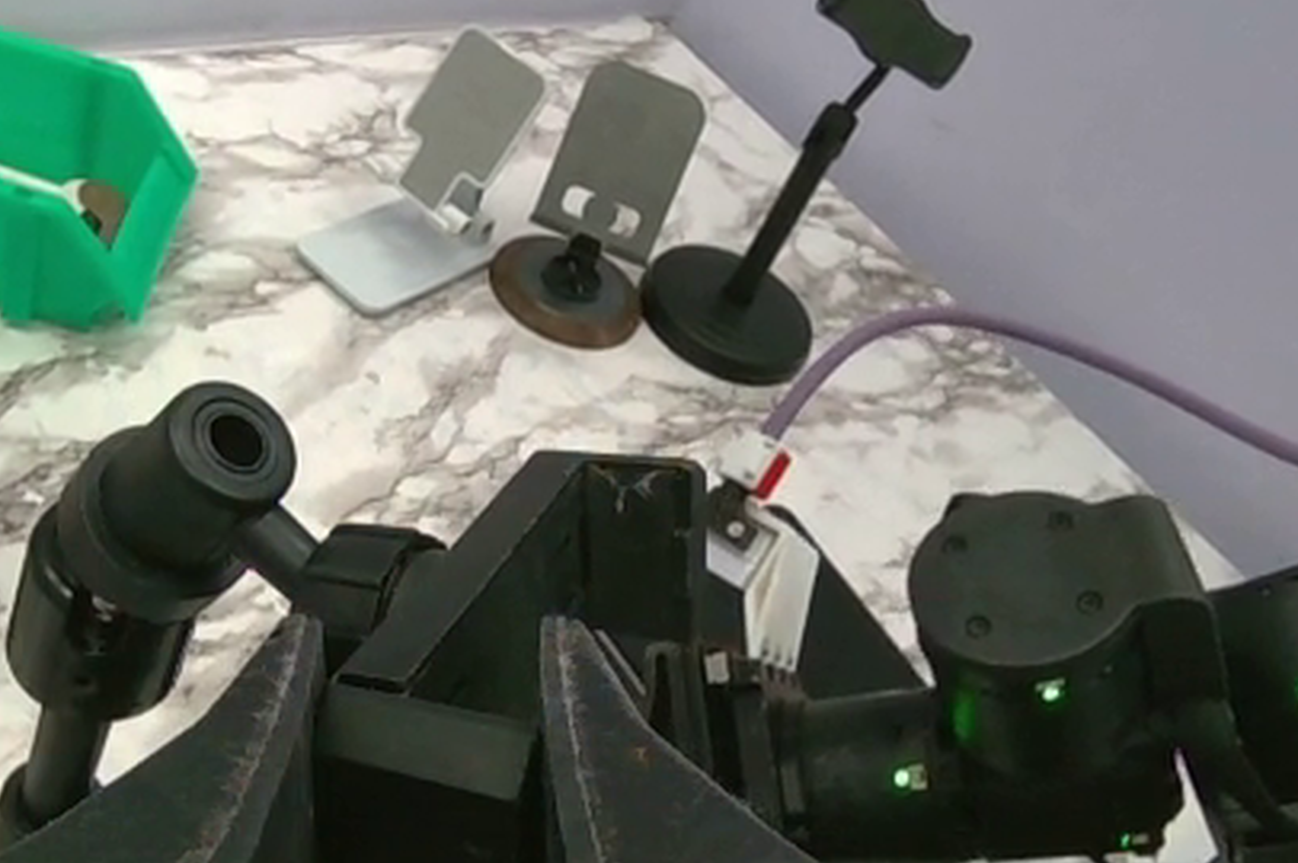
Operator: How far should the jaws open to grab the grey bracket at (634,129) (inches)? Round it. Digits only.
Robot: 3
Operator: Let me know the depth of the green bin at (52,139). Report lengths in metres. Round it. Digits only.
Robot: 0.64
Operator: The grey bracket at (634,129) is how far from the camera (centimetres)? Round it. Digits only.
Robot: 67
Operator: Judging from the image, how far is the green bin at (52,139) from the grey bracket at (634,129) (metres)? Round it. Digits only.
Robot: 0.30
